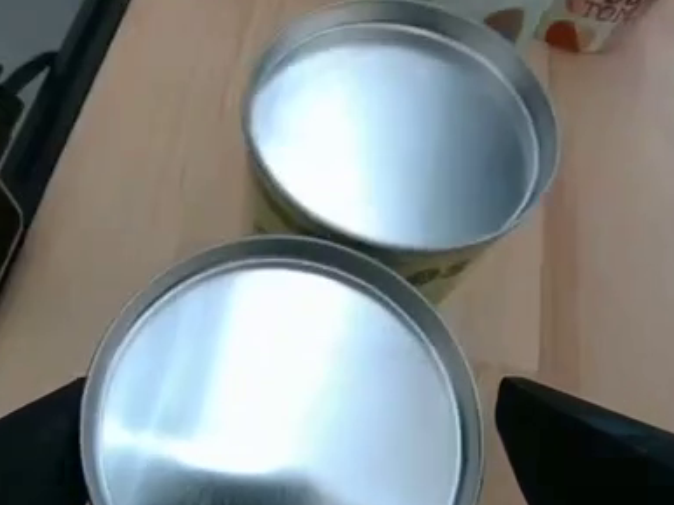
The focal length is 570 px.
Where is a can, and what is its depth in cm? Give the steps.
Pixel: (281, 420)
Edges: (81, 422), (479, 422)
Size in the image = 479 − 81 = 398 px
Real size ≈ 6.4 cm
Distance = focal length × real size ÷ size in the image = 570 × 6.4 ÷ 398 = 9.2 cm
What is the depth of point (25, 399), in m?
0.187
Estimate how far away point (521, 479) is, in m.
0.100
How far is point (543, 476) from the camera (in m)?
0.093
